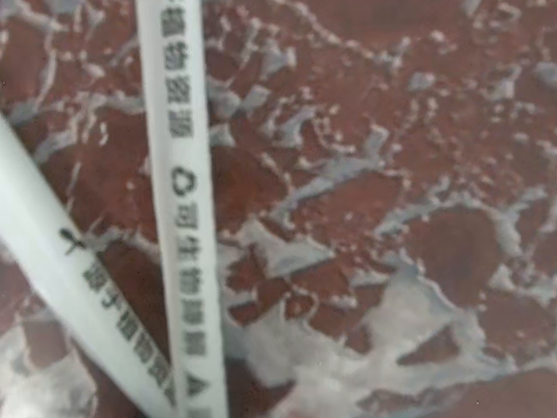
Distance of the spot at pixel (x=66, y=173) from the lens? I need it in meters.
0.087 meters.
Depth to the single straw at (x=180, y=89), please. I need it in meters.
0.082 meters.
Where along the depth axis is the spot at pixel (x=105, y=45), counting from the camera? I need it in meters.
0.084 meters.
